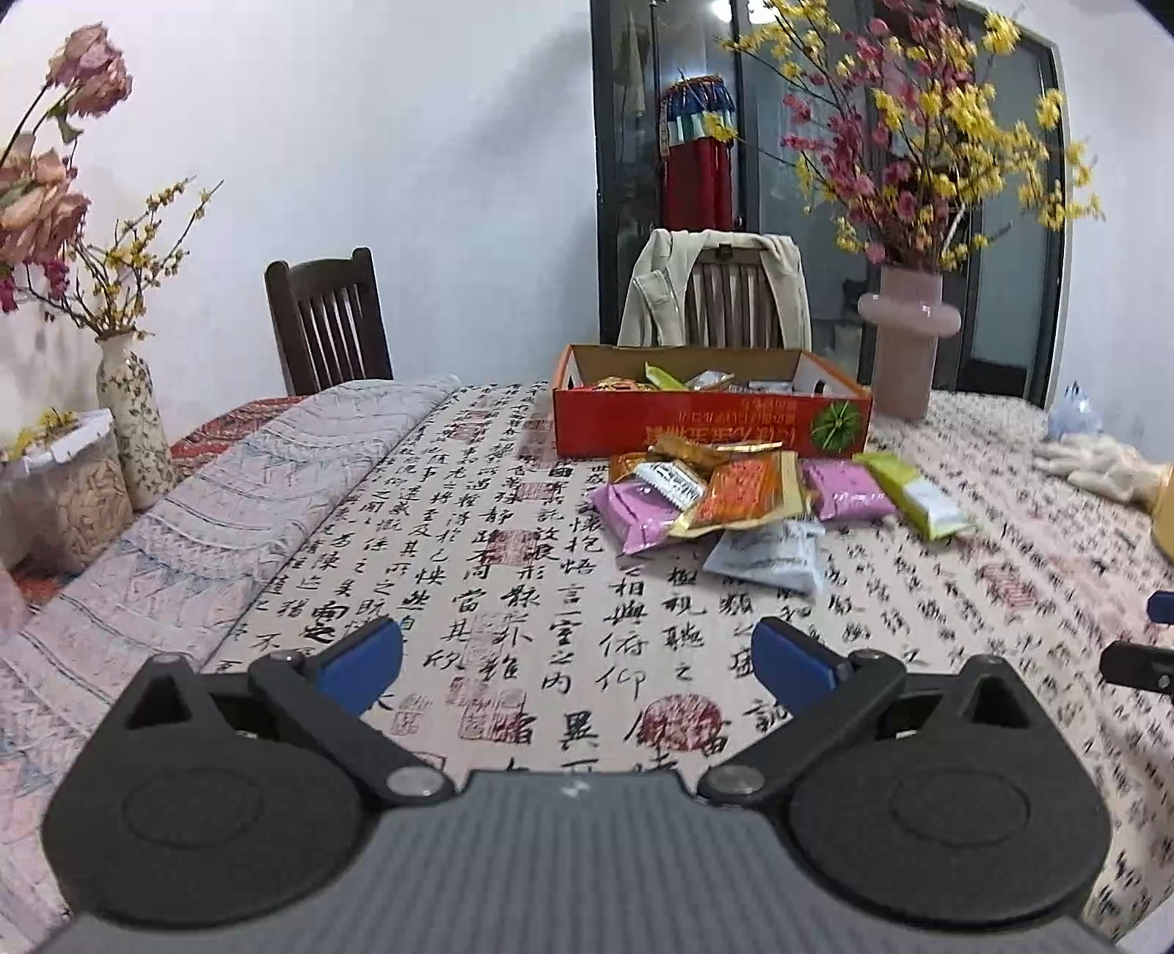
Is the orange cardboard box at pixel (x=825, y=415) found to the left or right of the pink packet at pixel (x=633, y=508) in this wrist-cam image?
Right

Is the width of the pink packet under 4 inches? Return a boolean.
True

the spot where the orange cardboard box at pixel (x=825, y=415) is: what camera-relative move (left/right, up/down, forward/back) gets the patterned vase at pixel (x=124, y=379) there?
Right by 27.8 inches, down by 1.5 inches, forward by 3.7 inches

